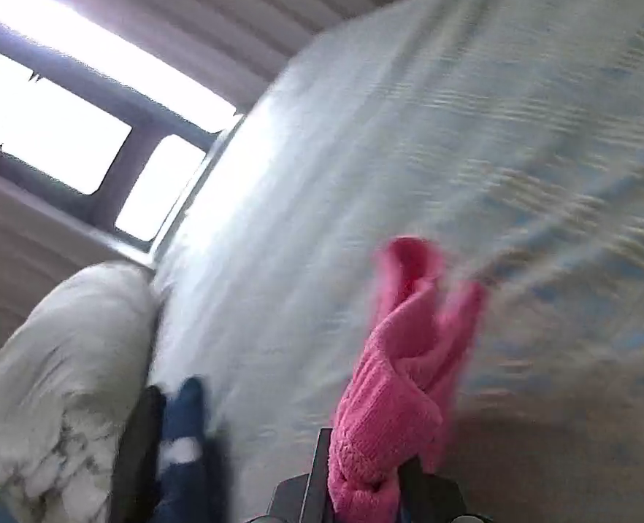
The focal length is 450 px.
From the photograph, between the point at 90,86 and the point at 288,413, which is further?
the point at 90,86

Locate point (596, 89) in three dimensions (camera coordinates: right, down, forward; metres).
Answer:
(0.169, -0.117, 0.234)

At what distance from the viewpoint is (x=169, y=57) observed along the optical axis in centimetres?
175.4

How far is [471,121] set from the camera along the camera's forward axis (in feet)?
1.10

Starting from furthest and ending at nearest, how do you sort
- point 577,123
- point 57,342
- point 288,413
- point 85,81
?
point 85,81, point 57,342, point 288,413, point 577,123

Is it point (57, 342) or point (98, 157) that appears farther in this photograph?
point (98, 157)

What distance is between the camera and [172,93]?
199.9cm

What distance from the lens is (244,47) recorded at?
1814 millimetres

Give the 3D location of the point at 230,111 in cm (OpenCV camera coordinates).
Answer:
(-45.3, -74.1, 209.7)

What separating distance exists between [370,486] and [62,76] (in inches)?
93.10

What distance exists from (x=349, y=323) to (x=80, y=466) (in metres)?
0.81

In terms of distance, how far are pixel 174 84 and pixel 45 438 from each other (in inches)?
68.28

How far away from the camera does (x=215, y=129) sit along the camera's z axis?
2123 mm

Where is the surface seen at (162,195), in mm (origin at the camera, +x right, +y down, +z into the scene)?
(-807, -351, 2175)

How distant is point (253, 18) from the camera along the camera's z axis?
1.77 m

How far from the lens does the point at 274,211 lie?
637 millimetres

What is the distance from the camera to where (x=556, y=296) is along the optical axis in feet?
0.64

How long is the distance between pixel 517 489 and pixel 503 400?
0.04 meters

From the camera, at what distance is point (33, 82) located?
1775 mm

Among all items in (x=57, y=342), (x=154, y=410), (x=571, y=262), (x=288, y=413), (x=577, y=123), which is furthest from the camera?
(x=57, y=342)

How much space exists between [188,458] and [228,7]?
189.2 cm

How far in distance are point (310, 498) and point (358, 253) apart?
1.002 ft

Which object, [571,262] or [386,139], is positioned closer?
[571,262]
